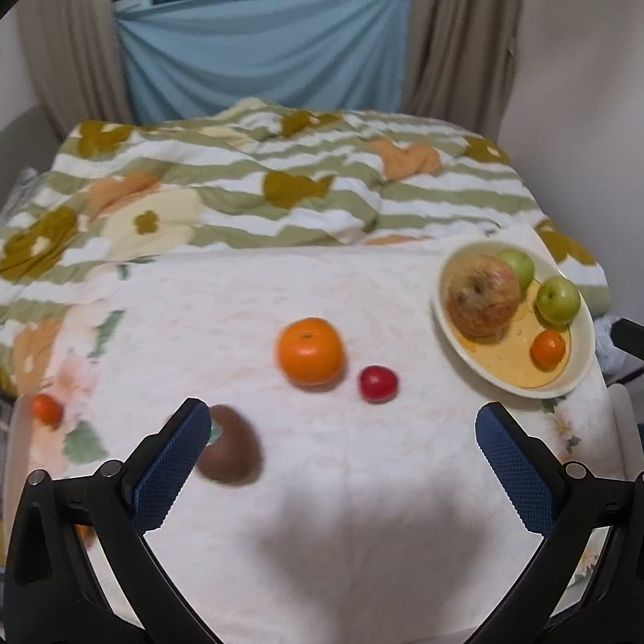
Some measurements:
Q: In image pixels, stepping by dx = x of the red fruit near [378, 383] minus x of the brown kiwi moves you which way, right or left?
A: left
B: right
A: B
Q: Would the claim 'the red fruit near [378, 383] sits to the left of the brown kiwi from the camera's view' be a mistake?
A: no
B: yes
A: B
